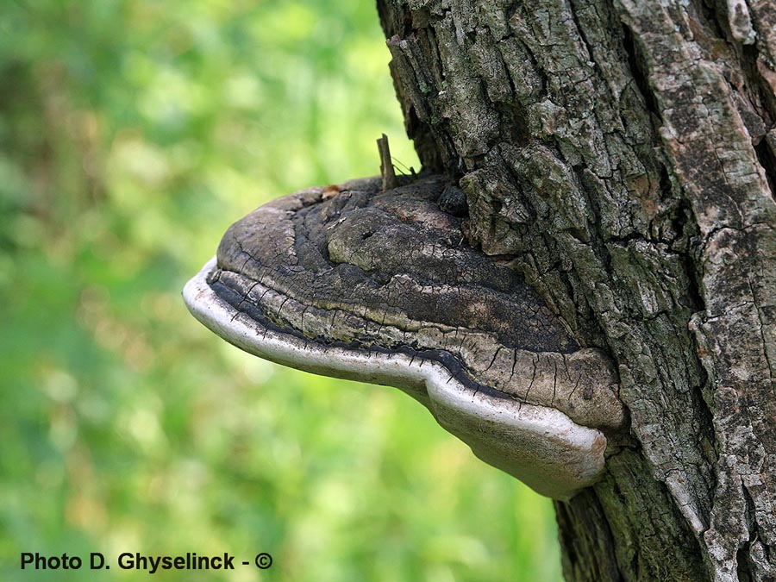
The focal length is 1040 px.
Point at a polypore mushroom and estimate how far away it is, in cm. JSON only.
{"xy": [415, 324], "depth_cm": 35.3}
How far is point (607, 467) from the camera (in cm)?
37.4
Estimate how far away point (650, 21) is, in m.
0.317
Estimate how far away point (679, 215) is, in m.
0.333
